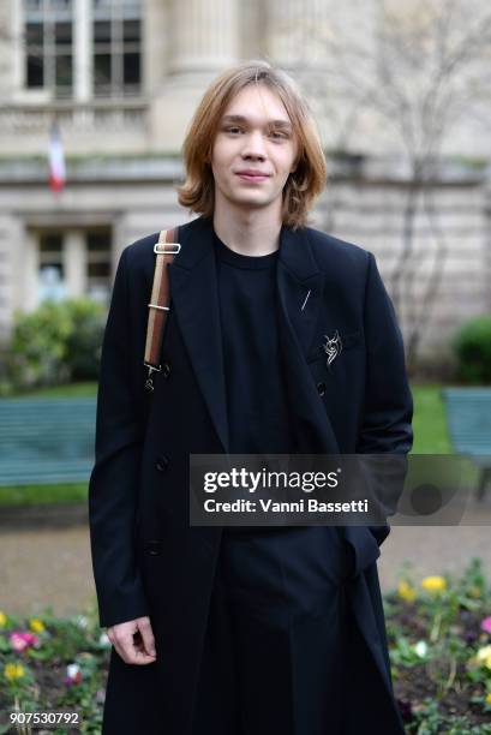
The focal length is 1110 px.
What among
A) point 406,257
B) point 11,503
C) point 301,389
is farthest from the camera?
point 406,257

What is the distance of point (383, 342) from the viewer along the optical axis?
8.91 feet

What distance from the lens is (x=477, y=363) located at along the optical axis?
59.8ft

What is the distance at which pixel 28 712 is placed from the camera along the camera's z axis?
155 inches

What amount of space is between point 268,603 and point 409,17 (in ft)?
63.9

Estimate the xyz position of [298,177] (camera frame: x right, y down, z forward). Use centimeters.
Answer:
(13, -47, 277)

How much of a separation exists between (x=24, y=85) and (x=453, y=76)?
8.58m

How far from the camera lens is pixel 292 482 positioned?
2580 millimetres

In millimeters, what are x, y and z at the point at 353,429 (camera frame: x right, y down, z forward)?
(261, 149, 2686)

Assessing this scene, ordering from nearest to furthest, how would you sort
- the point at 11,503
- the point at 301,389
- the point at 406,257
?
the point at 301,389 → the point at 11,503 → the point at 406,257

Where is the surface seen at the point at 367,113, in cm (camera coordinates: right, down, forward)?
(226, -468, 2048)

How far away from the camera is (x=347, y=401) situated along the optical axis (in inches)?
105

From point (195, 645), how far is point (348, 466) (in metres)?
0.56

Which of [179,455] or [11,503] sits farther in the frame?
[11,503]

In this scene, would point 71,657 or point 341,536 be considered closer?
point 341,536

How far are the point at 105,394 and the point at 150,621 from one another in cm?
56

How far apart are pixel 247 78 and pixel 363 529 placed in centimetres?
108

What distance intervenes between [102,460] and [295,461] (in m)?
0.47

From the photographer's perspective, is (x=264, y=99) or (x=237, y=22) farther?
(x=237, y=22)

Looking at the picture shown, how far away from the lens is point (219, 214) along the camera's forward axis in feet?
8.91

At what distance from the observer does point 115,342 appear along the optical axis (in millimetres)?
2707

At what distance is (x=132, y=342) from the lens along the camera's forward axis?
2.69m

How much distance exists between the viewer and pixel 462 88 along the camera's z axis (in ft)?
68.4
